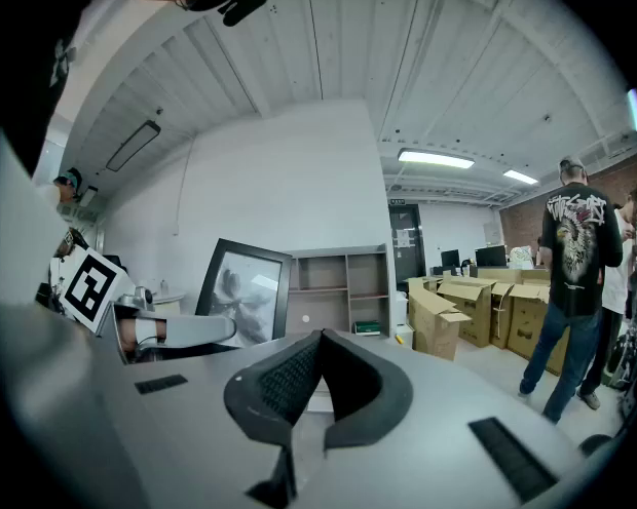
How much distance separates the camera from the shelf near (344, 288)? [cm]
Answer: 92.3 cm
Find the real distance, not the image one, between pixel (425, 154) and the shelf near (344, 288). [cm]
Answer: 189.1 cm
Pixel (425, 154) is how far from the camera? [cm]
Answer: 144.8 cm
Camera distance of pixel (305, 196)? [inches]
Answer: 43.9 in
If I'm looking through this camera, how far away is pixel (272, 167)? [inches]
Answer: 45.7 in
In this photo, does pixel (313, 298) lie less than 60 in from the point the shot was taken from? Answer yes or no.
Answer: Yes
